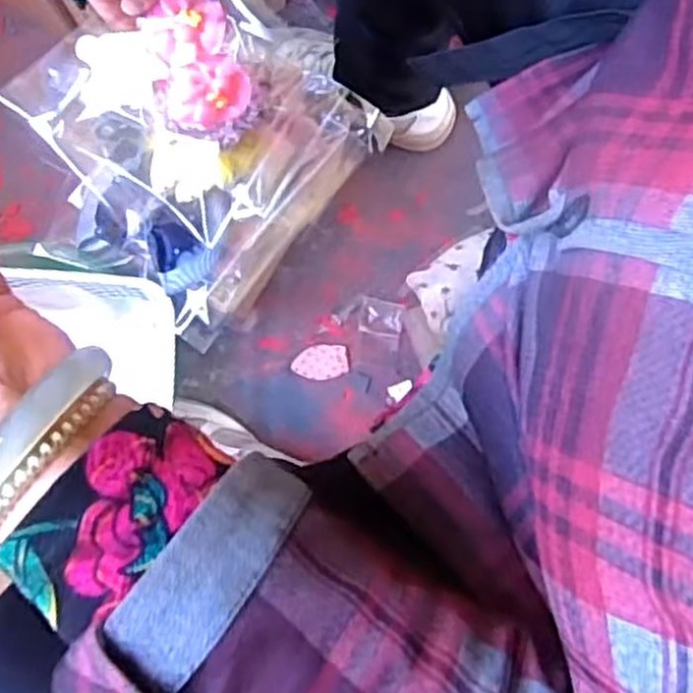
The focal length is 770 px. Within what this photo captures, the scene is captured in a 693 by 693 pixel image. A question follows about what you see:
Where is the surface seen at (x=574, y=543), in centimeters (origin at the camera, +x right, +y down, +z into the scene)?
(6.3, 5.0, 24.3)

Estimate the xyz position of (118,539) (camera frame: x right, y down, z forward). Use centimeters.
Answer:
(-7.2, 5.6, 26.0)

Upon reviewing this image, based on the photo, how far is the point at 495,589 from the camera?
365mm

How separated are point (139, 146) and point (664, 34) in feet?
1.221

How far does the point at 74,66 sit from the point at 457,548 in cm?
31.8

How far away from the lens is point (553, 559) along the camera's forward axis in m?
0.256

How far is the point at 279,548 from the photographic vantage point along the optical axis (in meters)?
0.278

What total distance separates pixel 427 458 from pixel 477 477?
0.082 feet

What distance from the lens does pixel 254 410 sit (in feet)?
2.526

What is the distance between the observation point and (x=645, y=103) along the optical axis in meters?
0.256

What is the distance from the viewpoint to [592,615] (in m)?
0.242

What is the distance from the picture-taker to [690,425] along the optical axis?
208mm

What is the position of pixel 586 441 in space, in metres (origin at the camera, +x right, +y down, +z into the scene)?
(0.067, 0.023, 0.237)

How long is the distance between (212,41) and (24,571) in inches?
11.41

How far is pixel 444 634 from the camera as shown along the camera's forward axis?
0.294 m

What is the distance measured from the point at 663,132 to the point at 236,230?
14.50 inches

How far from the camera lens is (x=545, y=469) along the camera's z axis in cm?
25.6

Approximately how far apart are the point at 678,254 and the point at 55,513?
0.201 metres
